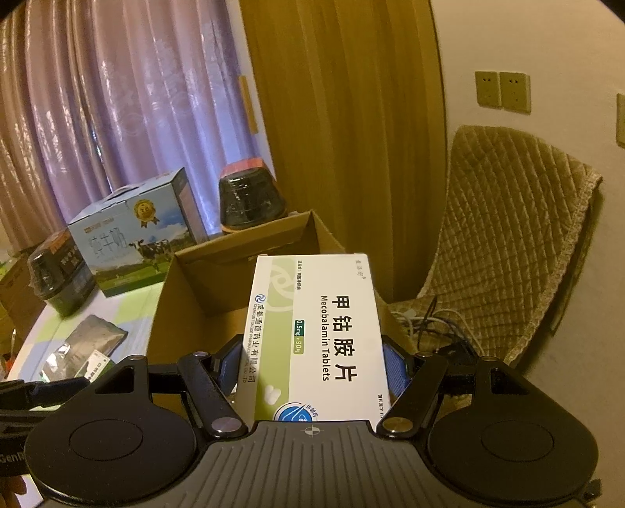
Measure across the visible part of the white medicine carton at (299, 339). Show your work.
Actual size ~ 6.2 cm
Edge pixels: (243, 338), (381, 341)
Apparent size = sqrt((381 - 243)**2 + (341 - 338)**2) = 138 px
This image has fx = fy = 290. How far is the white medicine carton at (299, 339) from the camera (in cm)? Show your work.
Depth = focal length * actual size / apparent size = 290 * 6.2 / 138 = 13.0 cm
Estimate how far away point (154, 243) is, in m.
0.530
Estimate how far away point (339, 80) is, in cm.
58.9
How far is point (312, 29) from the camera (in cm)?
50.8
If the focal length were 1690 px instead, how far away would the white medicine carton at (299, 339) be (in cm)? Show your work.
Depth = focal length * actual size / apparent size = 1690 * 6.2 / 138 = 75.9 cm
